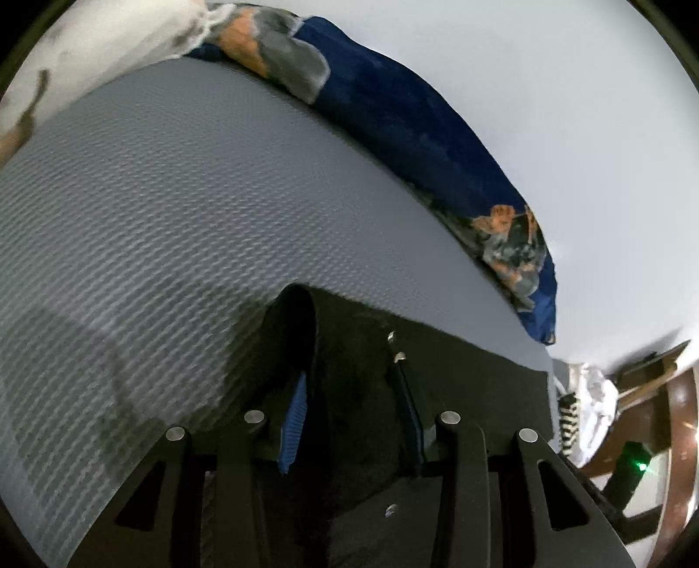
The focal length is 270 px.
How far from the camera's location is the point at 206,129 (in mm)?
140

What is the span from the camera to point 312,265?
0.162m

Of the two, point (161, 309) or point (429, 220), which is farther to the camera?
point (429, 220)

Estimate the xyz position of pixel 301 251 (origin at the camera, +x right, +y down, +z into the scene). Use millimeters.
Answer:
(-30, -27, 161)

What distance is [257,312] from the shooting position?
0.418 ft

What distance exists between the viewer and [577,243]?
439 millimetres

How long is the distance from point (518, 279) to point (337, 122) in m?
0.378

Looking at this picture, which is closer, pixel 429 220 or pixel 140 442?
pixel 140 442

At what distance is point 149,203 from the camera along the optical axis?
0.334 feet

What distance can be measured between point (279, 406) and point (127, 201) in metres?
0.120

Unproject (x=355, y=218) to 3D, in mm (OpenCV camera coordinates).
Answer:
(4, -62, 212)

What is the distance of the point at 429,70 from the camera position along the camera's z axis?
0.252 meters

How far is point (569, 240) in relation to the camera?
0.439m

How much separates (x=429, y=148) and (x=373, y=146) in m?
0.062

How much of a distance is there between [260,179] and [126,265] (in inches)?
4.03

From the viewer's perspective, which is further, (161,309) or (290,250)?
(290,250)

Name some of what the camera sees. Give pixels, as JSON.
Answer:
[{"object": "waistband", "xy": [345, 350]}]

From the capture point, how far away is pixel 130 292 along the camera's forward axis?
8.6cm
